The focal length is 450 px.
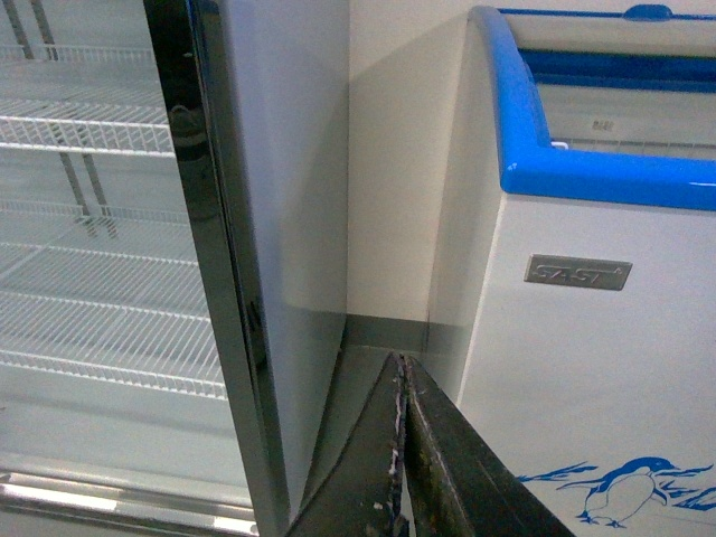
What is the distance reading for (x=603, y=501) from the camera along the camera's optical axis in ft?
1.518

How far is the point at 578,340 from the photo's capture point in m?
0.342

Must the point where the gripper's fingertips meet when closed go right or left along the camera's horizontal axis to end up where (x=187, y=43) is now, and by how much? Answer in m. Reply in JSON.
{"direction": "left", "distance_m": 0.113}

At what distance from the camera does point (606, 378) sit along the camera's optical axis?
36.2cm

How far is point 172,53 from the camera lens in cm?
27.5

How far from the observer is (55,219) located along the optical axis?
2.841 ft

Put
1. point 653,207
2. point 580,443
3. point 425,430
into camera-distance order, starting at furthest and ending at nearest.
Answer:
point 580,443 → point 653,207 → point 425,430

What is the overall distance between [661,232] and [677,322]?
0.266 feet

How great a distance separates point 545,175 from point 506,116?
0.067 meters

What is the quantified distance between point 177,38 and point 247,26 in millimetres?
57

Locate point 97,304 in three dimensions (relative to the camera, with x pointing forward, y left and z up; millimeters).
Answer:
(693, 406, -47)

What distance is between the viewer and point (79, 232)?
84.6 cm

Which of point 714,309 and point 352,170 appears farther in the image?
point 352,170

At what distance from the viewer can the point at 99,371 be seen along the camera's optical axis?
24.17 inches

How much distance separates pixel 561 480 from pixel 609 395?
0.131 m

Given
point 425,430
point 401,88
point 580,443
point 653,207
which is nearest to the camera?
point 425,430

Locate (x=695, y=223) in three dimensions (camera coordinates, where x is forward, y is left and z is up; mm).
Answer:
(276, -211, 32)

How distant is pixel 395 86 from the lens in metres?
0.696

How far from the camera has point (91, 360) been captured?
0.623 meters

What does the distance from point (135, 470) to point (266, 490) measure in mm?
291

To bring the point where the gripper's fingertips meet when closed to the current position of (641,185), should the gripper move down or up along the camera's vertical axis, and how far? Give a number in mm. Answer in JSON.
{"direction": "up", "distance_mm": 75}

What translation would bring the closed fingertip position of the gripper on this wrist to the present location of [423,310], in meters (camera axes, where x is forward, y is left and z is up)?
(0.829, -0.128, -0.053)

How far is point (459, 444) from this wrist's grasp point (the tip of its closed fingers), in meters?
0.032

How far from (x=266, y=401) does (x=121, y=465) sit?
1.322 ft

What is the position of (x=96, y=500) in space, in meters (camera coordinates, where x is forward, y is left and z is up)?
(0.683, 0.403, -0.349)

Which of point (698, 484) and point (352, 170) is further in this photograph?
point (352, 170)
